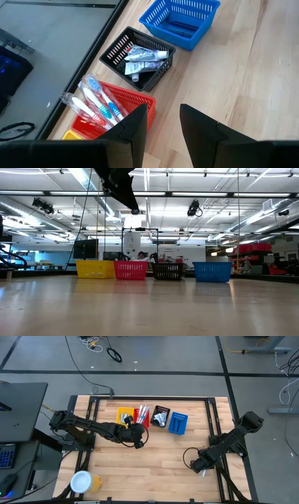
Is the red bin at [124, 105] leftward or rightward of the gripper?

Left.

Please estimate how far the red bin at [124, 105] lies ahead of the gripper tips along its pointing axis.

21.3 centimetres.

